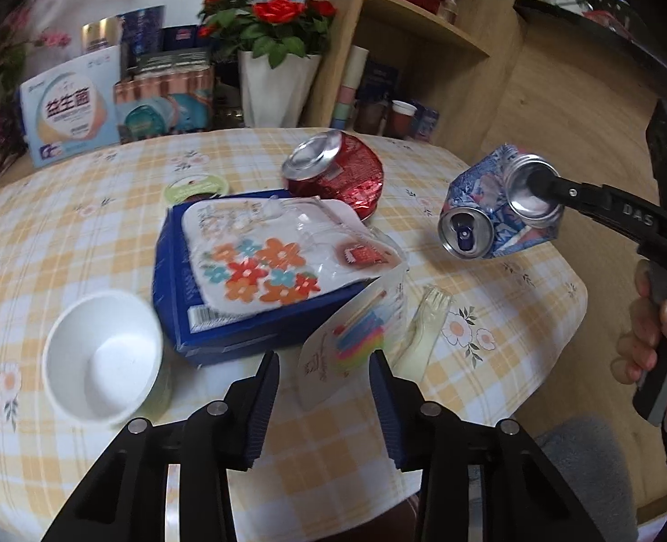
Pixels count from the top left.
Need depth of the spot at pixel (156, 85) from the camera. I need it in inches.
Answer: Around 13.4 in.
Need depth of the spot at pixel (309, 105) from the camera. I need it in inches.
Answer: Around 22.1 in.
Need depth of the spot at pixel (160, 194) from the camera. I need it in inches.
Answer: Around 11.2 in.
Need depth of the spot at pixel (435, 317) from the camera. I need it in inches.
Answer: Around 9.5 in.
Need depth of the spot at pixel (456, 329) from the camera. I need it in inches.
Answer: Around 9.8 in.
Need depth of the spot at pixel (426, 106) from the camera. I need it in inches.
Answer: Around 29.5 in.
